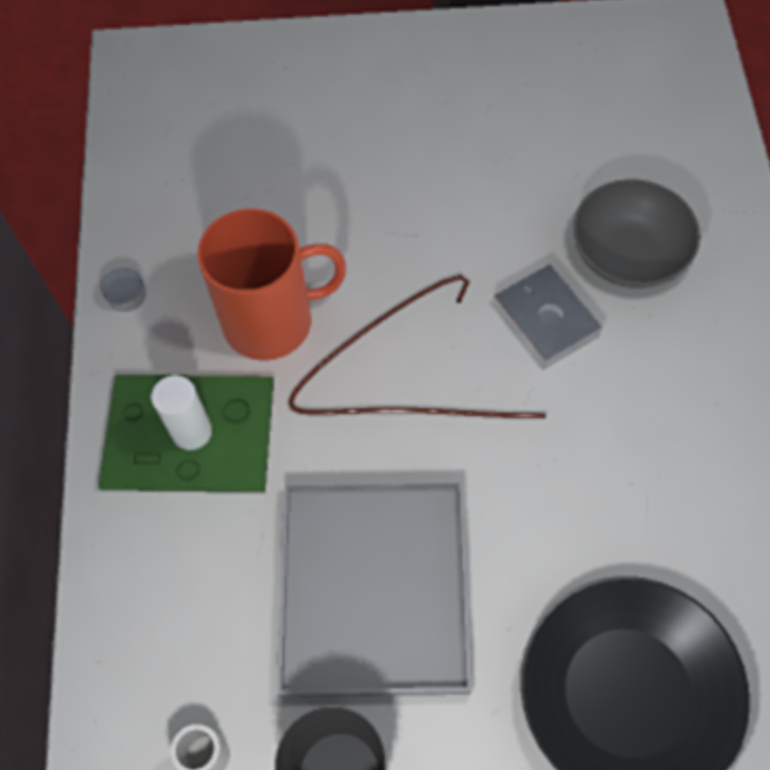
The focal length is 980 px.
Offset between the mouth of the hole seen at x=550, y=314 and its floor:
1 cm
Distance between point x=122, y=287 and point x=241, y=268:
12 cm
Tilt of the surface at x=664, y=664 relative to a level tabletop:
0 degrees
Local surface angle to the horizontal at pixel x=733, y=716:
34 degrees
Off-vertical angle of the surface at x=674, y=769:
58 degrees
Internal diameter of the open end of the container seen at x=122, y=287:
4 cm
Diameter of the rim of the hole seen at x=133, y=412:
2 cm
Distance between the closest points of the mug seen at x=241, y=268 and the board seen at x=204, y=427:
2 cm
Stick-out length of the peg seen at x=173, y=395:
7 cm
